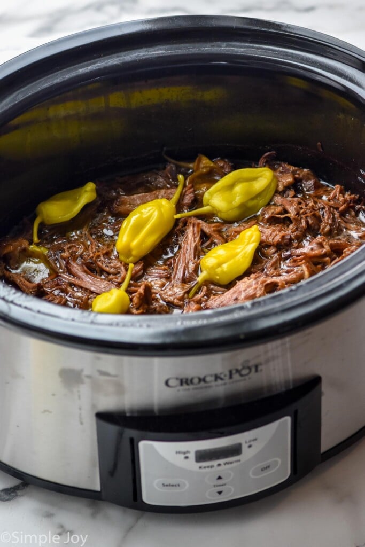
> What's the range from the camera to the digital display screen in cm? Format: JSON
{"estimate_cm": 78.1}
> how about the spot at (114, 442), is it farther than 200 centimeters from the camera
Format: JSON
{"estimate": false}
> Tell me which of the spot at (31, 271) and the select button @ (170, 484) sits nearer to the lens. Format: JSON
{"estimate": "select button @ (170, 484)"}
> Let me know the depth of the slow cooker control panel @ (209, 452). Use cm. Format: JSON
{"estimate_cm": 77.8}
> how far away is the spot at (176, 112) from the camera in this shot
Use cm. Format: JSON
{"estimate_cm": 105.2}
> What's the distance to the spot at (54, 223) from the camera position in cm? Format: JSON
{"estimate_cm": 100.8}
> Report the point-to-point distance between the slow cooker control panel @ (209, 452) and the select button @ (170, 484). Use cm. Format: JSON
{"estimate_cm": 4.2}
